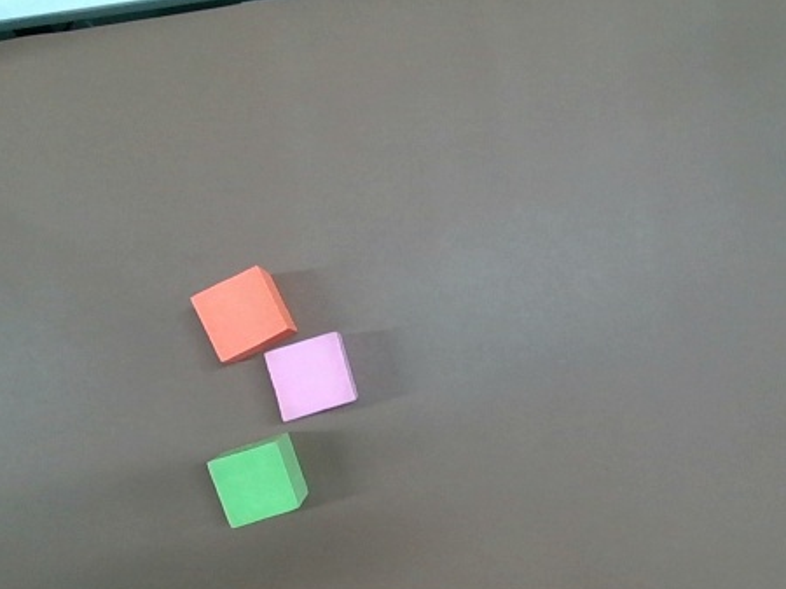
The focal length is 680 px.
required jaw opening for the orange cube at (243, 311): 0.068 m
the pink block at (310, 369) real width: 0.063 m
